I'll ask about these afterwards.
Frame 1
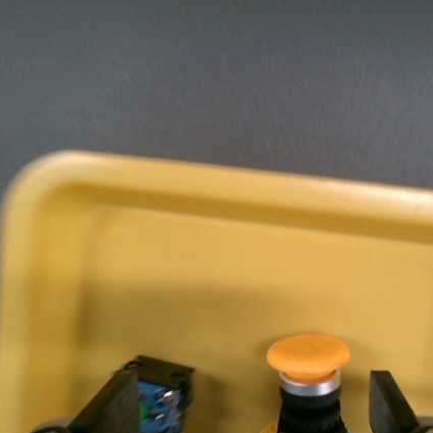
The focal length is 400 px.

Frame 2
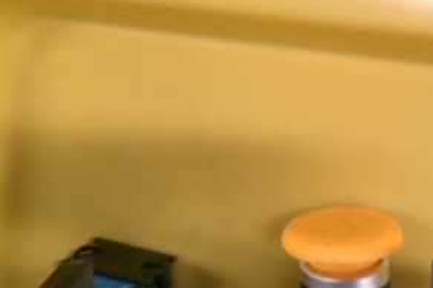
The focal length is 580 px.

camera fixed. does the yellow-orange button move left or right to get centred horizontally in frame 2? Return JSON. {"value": "left"}
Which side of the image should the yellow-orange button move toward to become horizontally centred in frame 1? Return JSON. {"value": "left"}
